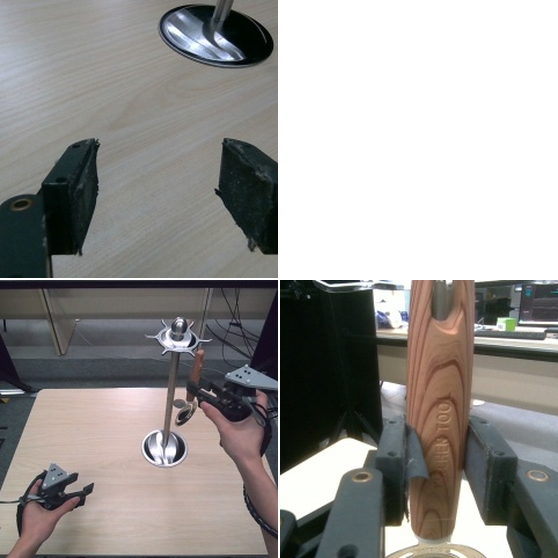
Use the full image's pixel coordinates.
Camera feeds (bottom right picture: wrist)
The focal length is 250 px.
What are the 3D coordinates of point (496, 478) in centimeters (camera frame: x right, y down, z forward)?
(2.3, 1.8, 7.6)

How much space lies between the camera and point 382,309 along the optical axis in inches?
65.78

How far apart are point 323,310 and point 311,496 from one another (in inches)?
38.53

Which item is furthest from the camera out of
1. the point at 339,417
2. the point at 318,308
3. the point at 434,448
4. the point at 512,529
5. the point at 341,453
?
the point at 339,417

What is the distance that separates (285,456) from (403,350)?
2.887 ft

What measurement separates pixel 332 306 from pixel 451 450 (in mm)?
1260

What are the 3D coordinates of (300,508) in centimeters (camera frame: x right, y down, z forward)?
(-23.8, 18.0, 49.7)

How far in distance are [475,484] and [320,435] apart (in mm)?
1432

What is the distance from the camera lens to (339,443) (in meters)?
0.692

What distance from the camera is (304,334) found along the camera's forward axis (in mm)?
1183

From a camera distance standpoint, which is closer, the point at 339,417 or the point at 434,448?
the point at 434,448

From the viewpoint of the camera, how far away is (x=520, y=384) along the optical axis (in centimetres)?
130.1

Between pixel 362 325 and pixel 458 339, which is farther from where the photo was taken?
pixel 362 325

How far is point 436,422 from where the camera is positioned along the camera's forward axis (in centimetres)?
9.1

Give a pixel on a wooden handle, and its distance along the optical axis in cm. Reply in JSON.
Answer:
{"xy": [440, 402], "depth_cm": 8.9}

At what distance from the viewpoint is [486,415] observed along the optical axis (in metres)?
1.882

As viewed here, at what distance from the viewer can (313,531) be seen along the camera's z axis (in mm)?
64

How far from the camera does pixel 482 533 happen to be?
432 mm
